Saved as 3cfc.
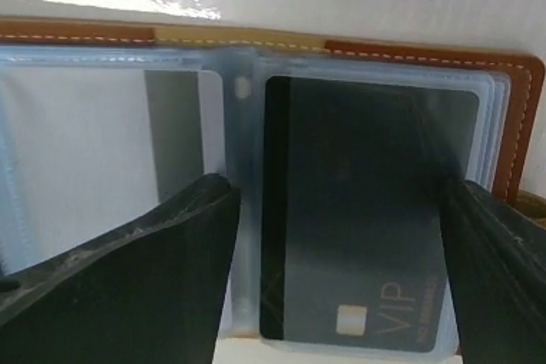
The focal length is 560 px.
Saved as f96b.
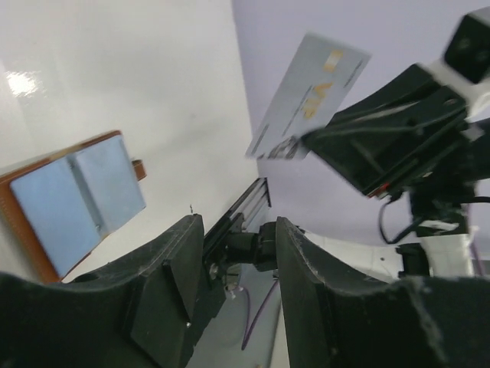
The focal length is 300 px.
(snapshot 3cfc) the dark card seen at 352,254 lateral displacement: Right by 4 millimeters
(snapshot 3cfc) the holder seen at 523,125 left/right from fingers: Right by 51 millimeters
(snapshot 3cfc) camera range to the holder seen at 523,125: 156 millimeters
